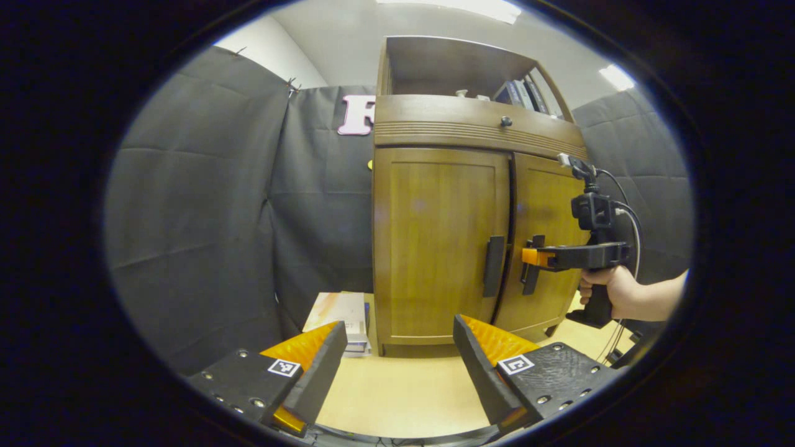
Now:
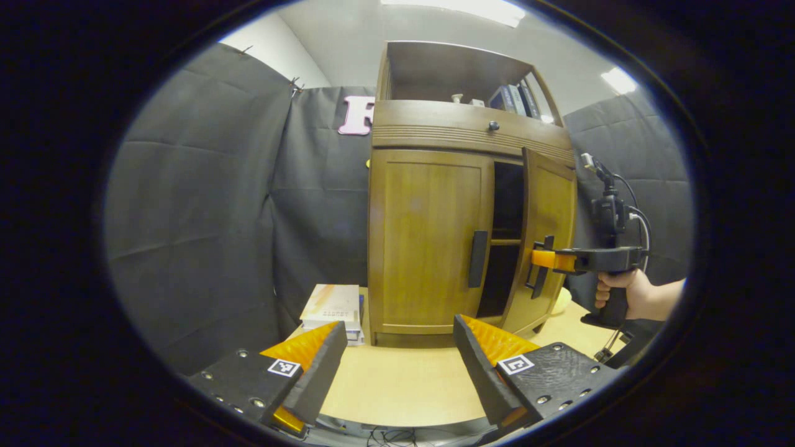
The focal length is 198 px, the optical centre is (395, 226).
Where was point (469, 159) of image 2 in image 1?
[480, 157]
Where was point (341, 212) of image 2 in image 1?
[343, 215]
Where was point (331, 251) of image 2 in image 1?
[334, 257]
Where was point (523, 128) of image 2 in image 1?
[534, 123]
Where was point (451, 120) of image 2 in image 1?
[459, 115]
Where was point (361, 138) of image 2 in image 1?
[362, 138]
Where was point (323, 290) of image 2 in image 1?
[327, 299]
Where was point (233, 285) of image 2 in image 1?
[233, 294]
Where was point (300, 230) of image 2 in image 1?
[301, 236]
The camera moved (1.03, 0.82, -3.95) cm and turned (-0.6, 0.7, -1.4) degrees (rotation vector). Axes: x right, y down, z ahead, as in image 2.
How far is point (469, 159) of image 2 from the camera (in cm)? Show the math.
In image 1: (480, 157)
Lens distortion: too large to triangulate
Depth by eye ~ 41.8 cm
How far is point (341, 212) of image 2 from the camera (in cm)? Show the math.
In image 1: (343, 215)
Lens distortion: small
Without the rotation = (343, 215) rotated by (0.6, -0.7, 1.4) degrees = (341, 212)
Parallax in x = 341 - 341 = 0 px, too small to triangulate
Depth by eye ~ 97.8 cm
